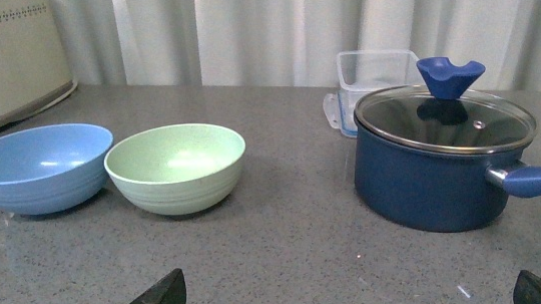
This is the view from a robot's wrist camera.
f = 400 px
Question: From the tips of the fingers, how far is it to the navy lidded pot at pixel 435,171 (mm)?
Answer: 256 mm

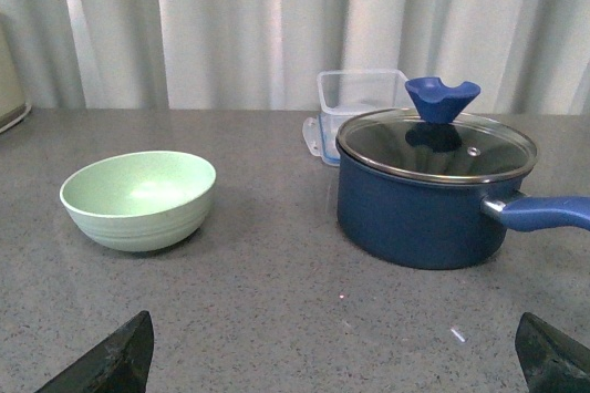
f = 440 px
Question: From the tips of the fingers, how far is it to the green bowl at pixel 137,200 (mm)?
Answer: 386 mm

